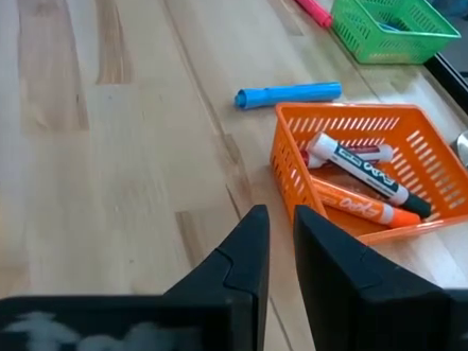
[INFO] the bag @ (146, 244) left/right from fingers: not visible
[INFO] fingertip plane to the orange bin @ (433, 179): 17.5 cm
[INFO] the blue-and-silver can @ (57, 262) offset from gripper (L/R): no blue-and-silver can visible
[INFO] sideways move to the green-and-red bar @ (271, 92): green-and-red bar not visible
